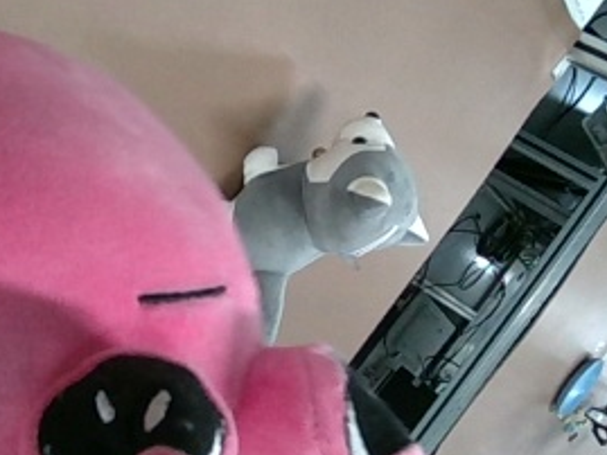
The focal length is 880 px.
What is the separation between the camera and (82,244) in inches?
7.12

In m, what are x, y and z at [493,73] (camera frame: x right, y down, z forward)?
(0.236, -0.194, 1.125)

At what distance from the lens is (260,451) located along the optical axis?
196 millimetres

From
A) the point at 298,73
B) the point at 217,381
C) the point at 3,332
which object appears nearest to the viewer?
the point at 3,332

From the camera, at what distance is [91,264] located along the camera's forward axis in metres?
0.181

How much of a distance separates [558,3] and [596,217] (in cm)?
65.0

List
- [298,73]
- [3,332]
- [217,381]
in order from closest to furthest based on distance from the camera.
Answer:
[3,332] < [217,381] < [298,73]

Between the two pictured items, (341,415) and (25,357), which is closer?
(25,357)

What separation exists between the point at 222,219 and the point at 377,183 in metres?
0.560

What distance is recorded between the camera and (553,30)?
1.182 m

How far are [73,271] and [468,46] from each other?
3.027 ft

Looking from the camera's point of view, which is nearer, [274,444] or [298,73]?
[274,444]

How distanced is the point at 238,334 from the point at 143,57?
0.525 metres

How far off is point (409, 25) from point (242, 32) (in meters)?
0.248

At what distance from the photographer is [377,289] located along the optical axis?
1.178 meters

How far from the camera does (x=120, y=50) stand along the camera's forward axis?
2.191 ft

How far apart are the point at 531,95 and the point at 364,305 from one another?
0.373 metres

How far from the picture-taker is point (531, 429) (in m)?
2.163

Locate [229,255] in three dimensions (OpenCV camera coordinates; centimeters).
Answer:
(-1.8, 0.7, 20.5)

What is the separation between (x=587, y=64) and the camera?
1.229 meters

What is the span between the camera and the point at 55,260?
17.8cm

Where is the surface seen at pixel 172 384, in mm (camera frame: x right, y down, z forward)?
(-24, 29, 161)

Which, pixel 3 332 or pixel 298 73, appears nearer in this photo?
pixel 3 332
